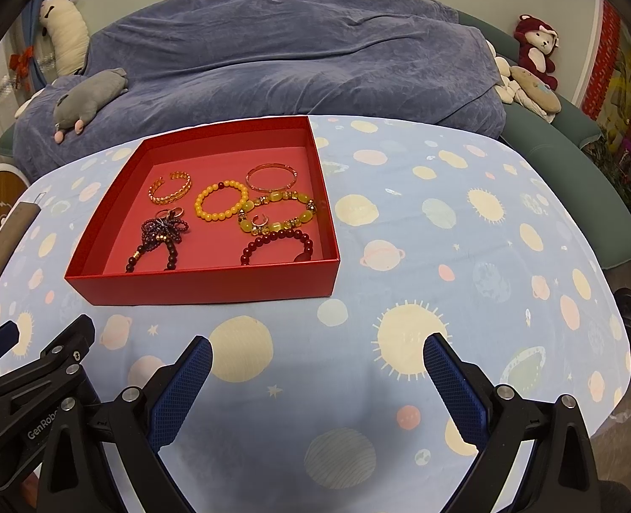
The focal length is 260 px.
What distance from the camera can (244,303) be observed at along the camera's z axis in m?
0.210

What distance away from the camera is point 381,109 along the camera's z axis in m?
0.798

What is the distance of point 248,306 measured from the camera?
208 mm

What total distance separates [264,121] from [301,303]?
0.813 feet

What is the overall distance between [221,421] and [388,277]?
0.183 metres

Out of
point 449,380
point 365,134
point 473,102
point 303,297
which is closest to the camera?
point 449,380

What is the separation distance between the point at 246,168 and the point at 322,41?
1.047 m

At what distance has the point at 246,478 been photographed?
126 mm

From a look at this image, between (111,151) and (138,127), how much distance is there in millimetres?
443

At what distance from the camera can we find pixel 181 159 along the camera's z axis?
33.4cm

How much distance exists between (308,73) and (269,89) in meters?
0.163

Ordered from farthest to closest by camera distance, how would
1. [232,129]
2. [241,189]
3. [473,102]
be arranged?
[473,102], [232,129], [241,189]

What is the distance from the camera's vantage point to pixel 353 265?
0.772 ft

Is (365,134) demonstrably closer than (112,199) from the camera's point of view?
No

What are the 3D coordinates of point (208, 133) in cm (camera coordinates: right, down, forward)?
(-14.8, -17.1, 31.4)

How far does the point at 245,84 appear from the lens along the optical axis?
2.382 feet

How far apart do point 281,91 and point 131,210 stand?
68.0 cm

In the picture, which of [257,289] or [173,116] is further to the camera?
[173,116]

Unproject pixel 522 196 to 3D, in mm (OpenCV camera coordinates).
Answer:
(351, -107, 334)

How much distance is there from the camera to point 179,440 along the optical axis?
0.447 feet

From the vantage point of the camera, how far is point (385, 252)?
0.805ft

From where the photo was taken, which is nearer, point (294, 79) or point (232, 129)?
point (232, 129)

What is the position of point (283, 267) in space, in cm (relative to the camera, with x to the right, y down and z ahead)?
(-2.1, 0.7, 17.2)
